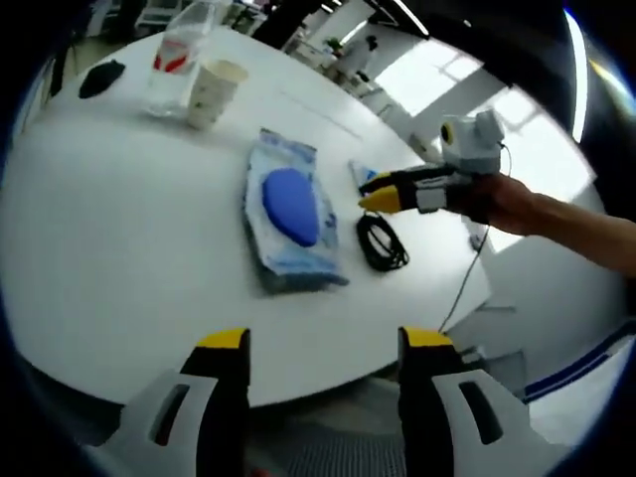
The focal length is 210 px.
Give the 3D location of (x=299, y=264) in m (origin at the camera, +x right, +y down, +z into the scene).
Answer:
(-0.024, 0.026, 0.202)

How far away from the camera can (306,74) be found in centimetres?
68.2

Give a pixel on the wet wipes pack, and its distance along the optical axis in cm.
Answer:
(288, 214), 23.2 cm

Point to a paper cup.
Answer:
(212, 91)

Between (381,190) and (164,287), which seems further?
(381,190)

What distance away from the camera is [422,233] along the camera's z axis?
563mm

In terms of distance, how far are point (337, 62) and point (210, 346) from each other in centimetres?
356.9

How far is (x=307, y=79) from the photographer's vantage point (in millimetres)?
634

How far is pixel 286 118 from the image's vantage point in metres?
0.362

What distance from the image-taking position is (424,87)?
2740mm

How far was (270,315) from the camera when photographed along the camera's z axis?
17.3 centimetres

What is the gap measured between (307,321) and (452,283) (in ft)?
1.854

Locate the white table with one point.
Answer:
(119,229)

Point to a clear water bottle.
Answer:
(179, 60)

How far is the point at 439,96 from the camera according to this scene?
2512mm

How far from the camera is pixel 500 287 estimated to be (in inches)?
66.11

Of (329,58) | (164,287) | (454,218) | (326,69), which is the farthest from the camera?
(326,69)

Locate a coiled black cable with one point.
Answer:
(381, 241)

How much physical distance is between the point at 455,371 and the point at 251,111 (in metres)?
0.402

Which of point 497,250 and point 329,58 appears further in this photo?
point 329,58

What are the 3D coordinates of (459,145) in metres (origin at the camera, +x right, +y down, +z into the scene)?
(0.145, -0.100, 0.177)

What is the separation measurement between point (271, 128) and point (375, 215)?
24.2 centimetres
